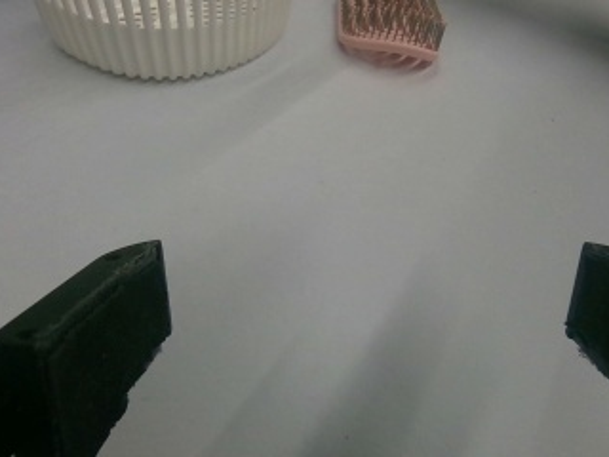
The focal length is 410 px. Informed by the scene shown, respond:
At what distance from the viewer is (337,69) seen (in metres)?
0.27

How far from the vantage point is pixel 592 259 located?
76 millimetres

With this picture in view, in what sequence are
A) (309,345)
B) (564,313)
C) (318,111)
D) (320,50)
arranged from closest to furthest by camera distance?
(309,345) → (564,313) → (318,111) → (320,50)

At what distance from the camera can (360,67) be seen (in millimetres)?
273

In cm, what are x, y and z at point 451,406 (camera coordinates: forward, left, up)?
(14.1, -5.2, -6.2)

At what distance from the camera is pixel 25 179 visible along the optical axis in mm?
181

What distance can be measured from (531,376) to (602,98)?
0.25 meters

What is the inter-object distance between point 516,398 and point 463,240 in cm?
7.2

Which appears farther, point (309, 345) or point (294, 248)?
point (294, 248)

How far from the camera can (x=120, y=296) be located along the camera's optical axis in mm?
74

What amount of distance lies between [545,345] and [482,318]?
0.03 metres

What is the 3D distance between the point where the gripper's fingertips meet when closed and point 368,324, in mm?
53

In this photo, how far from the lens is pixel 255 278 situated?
164mm

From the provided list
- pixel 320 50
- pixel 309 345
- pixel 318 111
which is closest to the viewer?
pixel 309 345

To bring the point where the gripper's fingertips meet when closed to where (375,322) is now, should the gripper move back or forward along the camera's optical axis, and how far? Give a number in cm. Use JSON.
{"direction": "forward", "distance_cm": 4.5}

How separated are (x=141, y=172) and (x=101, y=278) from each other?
5.04 inches

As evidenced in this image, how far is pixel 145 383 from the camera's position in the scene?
13.5cm

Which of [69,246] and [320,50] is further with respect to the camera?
[320,50]

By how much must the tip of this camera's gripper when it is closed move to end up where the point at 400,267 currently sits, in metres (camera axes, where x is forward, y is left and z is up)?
(0.063, -0.024, -0.009)

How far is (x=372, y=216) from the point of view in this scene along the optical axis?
0.19 metres

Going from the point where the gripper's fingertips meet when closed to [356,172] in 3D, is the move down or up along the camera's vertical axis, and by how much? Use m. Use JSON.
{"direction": "up", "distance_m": 0.036}

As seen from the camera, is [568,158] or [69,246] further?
[568,158]

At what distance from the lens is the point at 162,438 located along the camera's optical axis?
0.13 m

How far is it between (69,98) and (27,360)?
19.8cm

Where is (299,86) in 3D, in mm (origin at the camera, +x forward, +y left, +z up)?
(250, 2, 86)

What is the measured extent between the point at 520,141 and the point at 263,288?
7.31 inches

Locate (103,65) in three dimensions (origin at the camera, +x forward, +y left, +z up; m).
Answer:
(0.223, 0.105, 0.086)
